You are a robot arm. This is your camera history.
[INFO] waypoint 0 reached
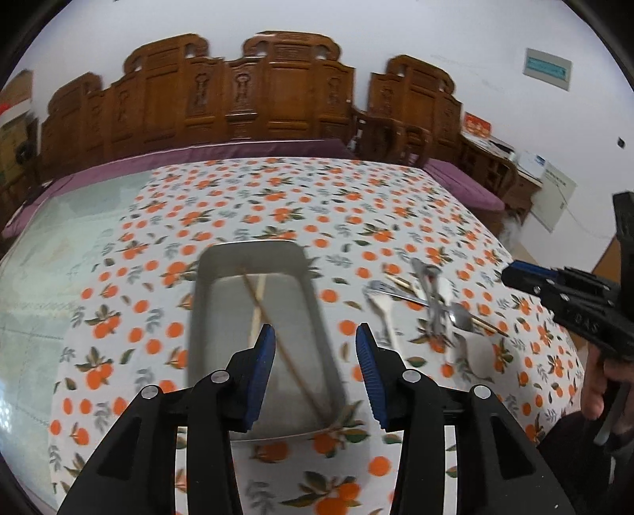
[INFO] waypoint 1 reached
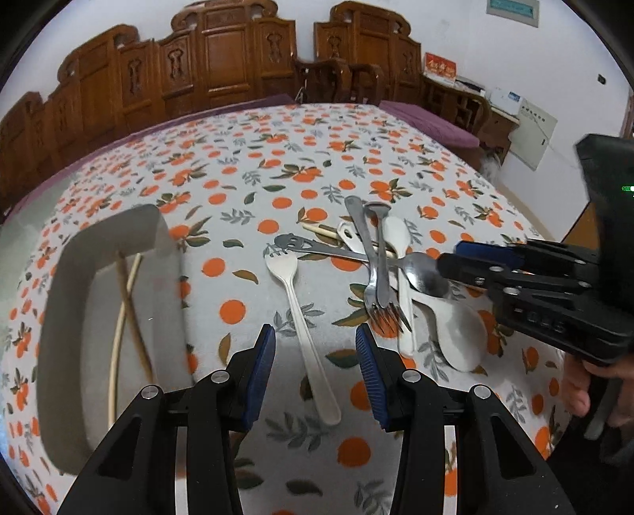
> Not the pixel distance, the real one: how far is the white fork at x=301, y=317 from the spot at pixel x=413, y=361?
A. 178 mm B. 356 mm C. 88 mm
C
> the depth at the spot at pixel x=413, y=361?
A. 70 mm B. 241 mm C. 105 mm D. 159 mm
D
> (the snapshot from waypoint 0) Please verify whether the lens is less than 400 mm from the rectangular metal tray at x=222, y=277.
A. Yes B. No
A
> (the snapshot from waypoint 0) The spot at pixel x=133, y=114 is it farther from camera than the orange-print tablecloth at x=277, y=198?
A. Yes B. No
A
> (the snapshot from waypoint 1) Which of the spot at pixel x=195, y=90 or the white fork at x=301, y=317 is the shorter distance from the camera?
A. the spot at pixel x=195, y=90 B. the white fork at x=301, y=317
B
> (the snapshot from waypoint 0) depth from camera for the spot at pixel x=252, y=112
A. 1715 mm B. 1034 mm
B
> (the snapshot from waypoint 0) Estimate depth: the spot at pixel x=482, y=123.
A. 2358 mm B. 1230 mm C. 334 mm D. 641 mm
B
